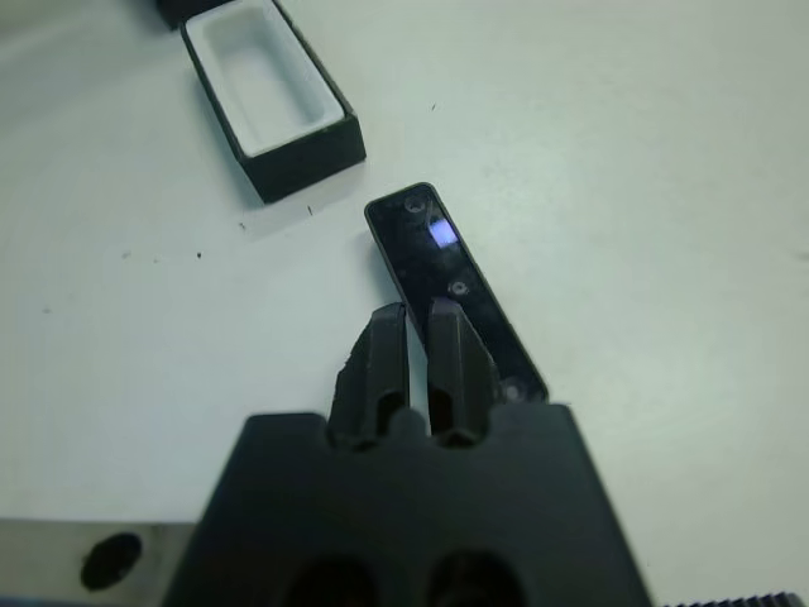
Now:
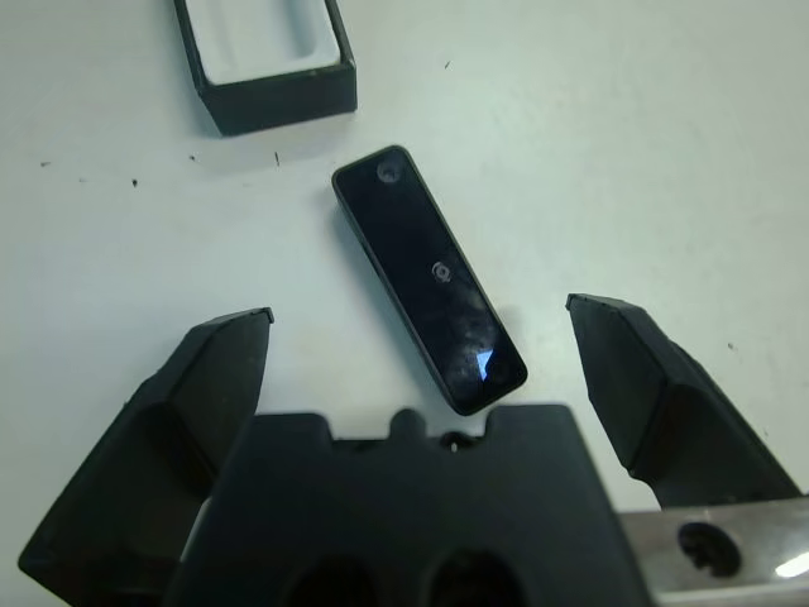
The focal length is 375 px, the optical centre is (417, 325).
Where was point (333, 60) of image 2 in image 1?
[339, 117]
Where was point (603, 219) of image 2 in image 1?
[619, 179]
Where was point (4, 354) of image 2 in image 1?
[91, 418]
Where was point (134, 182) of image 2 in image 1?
[198, 255]
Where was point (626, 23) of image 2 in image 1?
[580, 35]
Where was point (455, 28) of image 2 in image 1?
[436, 82]
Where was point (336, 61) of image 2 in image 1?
[342, 117]
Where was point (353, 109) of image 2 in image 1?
[363, 158]
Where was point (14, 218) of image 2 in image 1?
[102, 304]
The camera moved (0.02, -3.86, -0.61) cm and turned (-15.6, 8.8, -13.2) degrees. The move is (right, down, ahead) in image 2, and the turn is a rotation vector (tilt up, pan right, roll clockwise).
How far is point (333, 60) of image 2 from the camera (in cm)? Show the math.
In image 1: (339, 117)
Lens distortion: small
Without the rotation = (339, 117) rotated by (15.6, -8.8, 13.2) degrees = (329, -83)
Disparity in y = -83 - 60 = -143 px
Pixels from centre = -83 - 325 = -408 px
Depth = (focal length * move down - pixels from centre * move ahead) / disparity = (375 * (-3.86) - (-408) * (-0.61)) / (-143) = (-1447.5 - 248.88) / (-143) = -1696.38 / (-143) = 11.9 cm
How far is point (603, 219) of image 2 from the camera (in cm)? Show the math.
In image 1: (619, 179)
Lens distortion: small
Without the rotation = (619, 179) rotated by (15.6, -8.8, 13.2) degrees = (612, 113)
Disparity in y = 113 - 219 = -106 px
Pixels from centre = 113 - 325 = -212 px
Depth = (focal length * move down - pixels from centre * move ahead) / disparity = (375 * (-3.86) - (-212) * (-0.61)) / (-106) = (-1447.5 - 129.32) / (-106) = -1576.82 / (-106) = 14.9 cm
